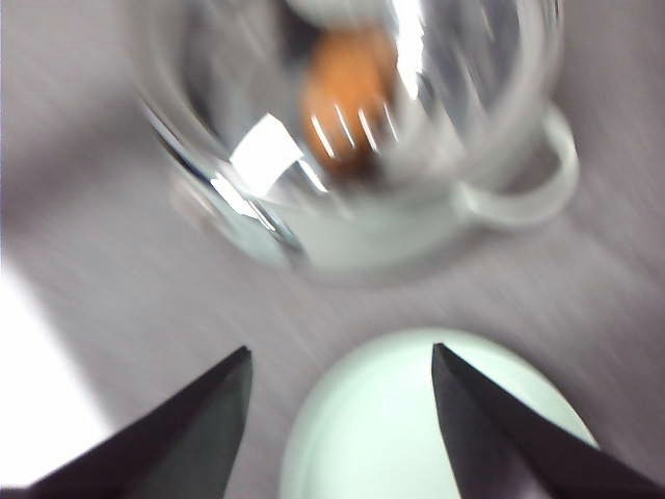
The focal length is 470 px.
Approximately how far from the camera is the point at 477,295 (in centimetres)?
35.6

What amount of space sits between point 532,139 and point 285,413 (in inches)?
9.53

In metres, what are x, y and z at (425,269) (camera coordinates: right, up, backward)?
(0.065, -0.017, -0.364)

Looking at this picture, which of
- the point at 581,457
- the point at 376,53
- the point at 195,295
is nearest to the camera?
the point at 581,457

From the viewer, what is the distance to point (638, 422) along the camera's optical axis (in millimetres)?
322

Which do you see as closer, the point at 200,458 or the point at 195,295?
the point at 200,458

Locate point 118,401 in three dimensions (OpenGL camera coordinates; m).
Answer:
(-0.161, -0.111, -0.343)

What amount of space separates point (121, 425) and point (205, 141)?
0.216 m

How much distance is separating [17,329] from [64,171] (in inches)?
5.37

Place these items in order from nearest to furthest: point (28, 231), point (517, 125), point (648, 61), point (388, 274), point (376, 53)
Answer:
point (517, 125), point (376, 53), point (388, 274), point (28, 231), point (648, 61)

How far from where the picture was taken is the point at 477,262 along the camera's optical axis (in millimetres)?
364

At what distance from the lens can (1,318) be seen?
36.7 centimetres

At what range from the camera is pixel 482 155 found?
0.243 m

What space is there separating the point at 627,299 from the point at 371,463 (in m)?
0.221

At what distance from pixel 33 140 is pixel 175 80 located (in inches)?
8.73

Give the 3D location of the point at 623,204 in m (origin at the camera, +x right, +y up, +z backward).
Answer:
(0.224, 0.035, -0.376)

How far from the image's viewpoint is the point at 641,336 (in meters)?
0.341

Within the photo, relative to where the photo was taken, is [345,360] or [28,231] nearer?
[345,360]

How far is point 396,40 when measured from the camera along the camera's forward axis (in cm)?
37.8

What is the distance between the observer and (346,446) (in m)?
0.321

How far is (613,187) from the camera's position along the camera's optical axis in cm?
38.1

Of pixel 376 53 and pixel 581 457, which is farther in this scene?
pixel 376 53

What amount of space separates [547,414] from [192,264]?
27.9cm
